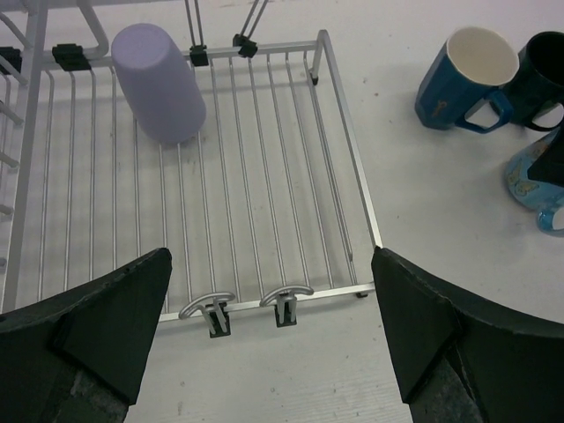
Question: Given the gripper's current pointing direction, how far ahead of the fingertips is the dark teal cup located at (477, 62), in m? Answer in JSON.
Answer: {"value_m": 0.293}

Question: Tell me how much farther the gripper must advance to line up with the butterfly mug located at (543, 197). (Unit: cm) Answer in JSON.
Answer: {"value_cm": 19.8}

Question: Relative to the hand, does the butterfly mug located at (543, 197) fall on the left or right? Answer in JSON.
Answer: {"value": "right"}

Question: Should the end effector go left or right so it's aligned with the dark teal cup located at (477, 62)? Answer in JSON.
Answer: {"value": "right"}

